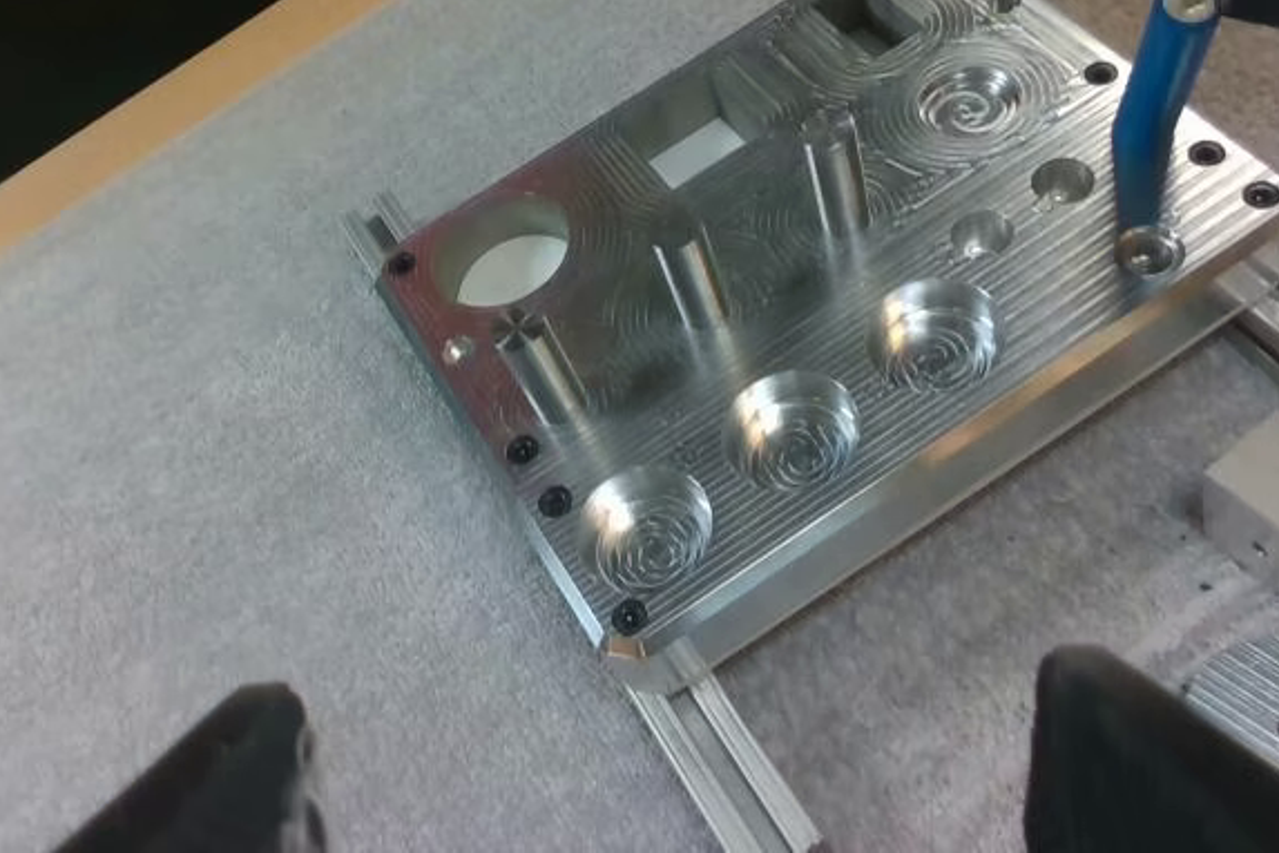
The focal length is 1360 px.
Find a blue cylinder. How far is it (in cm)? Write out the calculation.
Location: (1135, 144)
Edges: (1122, 92), (1182, 110)
Span in pixels = √((1182 − 1122)² + (110 − 92)²) = 63 px
Real span ≈ 1.8 cm
Distance = focal length × real span / span in pixels = 1360 × 1.8 / 63 = 38.9 cm
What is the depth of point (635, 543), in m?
0.395
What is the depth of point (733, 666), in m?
0.425
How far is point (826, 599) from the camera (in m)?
0.429
